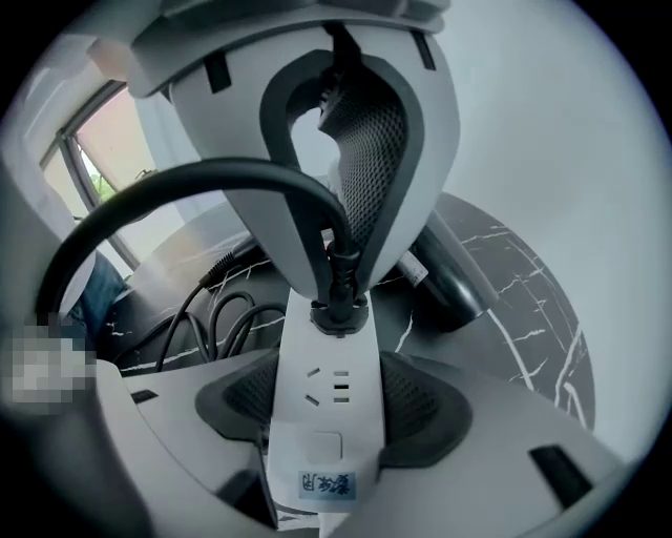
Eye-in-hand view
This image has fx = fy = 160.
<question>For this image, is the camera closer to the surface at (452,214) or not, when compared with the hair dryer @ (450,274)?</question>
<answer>No</answer>
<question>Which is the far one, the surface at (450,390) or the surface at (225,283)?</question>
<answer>surface at (225,283)</answer>
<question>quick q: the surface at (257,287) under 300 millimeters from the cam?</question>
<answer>Yes</answer>
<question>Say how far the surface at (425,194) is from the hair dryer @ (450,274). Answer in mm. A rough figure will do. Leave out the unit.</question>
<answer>58</answer>
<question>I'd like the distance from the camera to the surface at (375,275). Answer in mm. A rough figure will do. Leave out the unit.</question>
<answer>83</answer>
